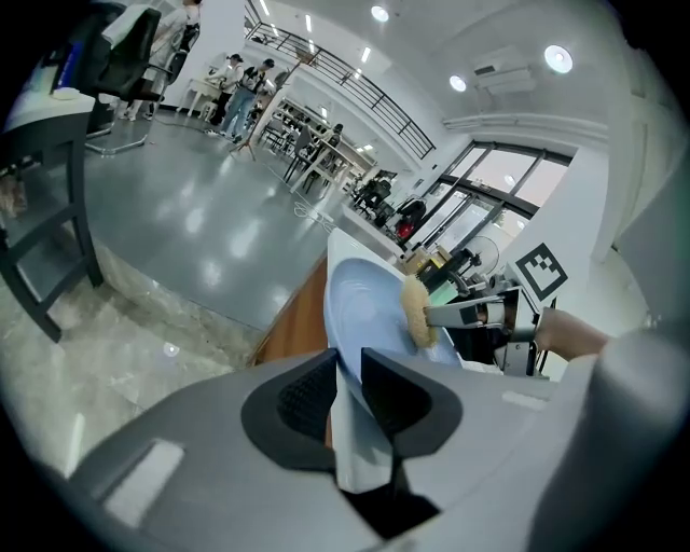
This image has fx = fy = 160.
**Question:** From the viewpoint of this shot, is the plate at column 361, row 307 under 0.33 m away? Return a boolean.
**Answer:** true

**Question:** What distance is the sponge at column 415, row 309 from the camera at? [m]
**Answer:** ~0.20 m

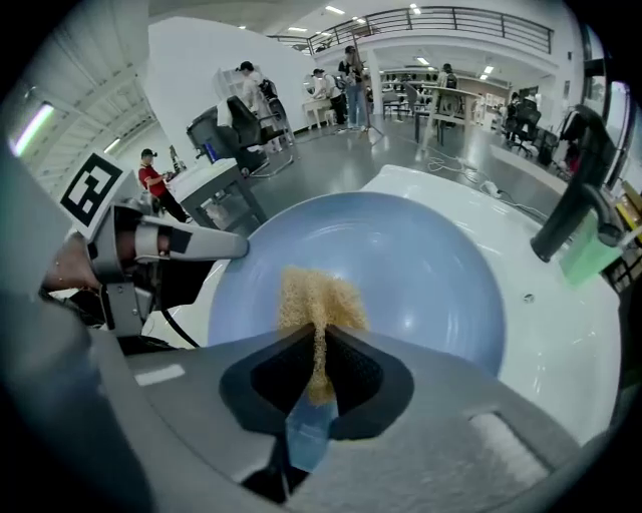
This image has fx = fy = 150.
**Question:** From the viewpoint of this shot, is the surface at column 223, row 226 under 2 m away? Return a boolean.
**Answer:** true

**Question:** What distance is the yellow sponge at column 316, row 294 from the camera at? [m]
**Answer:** ~0.11 m

